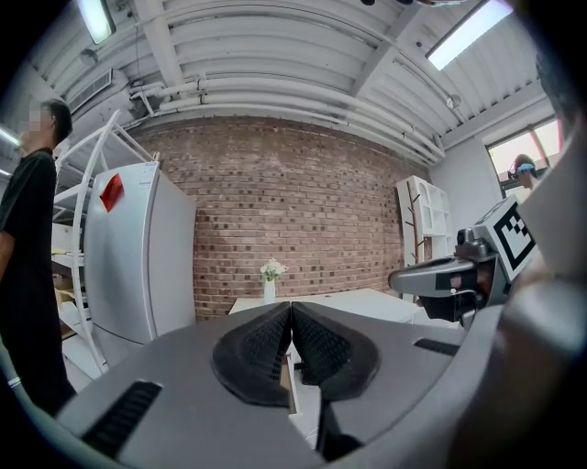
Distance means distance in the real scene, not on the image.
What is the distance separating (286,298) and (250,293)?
0.962ft

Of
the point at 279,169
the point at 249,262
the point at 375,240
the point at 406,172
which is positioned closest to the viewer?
the point at 249,262

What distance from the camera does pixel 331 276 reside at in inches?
47.19

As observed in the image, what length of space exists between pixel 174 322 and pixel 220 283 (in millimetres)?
456

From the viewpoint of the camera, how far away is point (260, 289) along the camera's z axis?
41.84 inches

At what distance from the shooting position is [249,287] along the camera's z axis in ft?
3.439

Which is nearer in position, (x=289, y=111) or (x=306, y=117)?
(x=289, y=111)

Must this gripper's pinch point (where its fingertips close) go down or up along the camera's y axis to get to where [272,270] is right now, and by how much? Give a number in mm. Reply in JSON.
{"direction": "down", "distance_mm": 182}

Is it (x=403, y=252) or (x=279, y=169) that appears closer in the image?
(x=279, y=169)

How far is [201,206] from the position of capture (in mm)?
1033

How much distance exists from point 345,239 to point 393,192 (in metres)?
1.012

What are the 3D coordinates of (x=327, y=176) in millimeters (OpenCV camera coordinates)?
(353, -586, 1305)

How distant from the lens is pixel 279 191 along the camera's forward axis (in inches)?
46.52

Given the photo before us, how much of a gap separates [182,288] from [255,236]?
0.653 meters

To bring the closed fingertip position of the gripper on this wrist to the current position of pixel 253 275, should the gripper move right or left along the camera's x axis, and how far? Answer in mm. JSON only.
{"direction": "left", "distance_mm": 321}

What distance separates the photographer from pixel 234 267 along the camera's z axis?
1.042 m

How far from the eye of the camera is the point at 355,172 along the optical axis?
4.567ft

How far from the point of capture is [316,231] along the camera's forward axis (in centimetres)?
121.5

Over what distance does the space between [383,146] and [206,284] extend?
269.8cm

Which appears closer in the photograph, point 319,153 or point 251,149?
point 251,149

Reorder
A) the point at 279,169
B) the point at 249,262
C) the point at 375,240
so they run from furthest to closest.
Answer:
1. the point at 375,240
2. the point at 279,169
3. the point at 249,262

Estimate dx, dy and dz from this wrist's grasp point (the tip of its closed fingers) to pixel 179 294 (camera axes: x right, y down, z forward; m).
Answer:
(-0.726, 0.328, 0.582)

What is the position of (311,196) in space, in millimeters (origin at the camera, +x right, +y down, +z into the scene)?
(172, -352, 1241)

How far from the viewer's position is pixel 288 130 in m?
1.282

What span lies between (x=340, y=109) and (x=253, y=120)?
0.954 m

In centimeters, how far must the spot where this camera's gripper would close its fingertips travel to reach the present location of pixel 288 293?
109.1

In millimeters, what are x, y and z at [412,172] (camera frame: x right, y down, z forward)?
(1888, -981, 1676)
